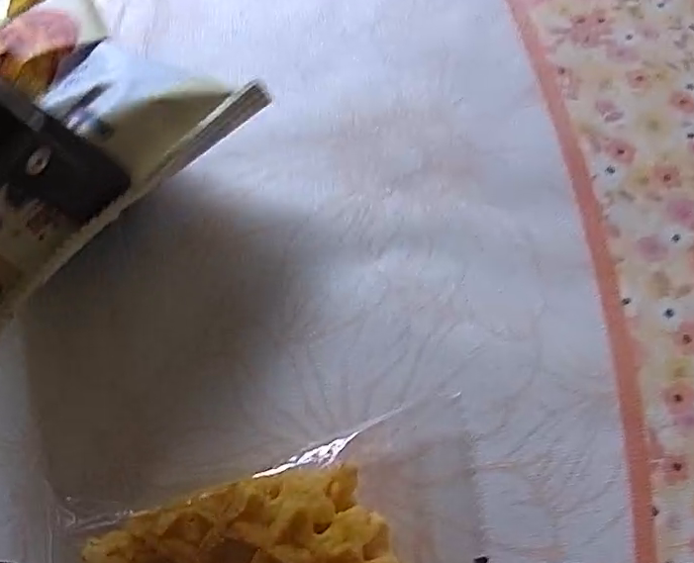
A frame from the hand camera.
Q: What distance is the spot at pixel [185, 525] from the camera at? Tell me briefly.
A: That's 0.126 m.
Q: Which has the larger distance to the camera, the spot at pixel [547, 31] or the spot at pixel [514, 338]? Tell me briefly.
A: The spot at pixel [547, 31] sits farther back.
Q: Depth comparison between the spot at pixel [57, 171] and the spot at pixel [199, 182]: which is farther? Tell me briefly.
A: I think the spot at pixel [199, 182].
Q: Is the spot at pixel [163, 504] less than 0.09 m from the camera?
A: no
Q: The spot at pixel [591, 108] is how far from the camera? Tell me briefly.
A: Roughly 0.173 m.
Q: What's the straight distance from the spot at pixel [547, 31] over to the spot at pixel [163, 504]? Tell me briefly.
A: Roughly 0.193 m.
